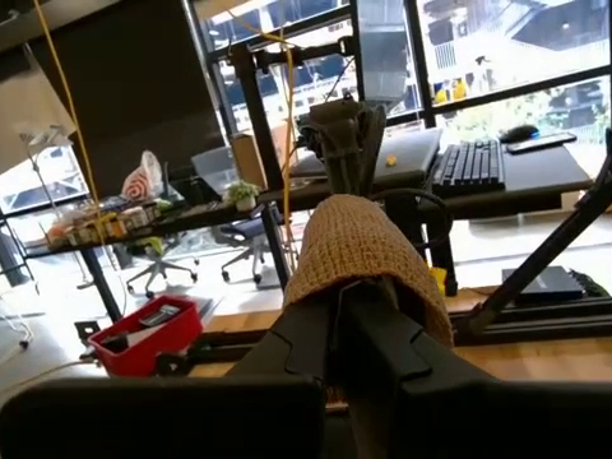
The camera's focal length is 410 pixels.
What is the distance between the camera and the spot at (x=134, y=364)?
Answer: 2.4 m
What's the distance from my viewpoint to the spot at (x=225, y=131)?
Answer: 3.3 m
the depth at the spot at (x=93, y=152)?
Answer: 3.4 m
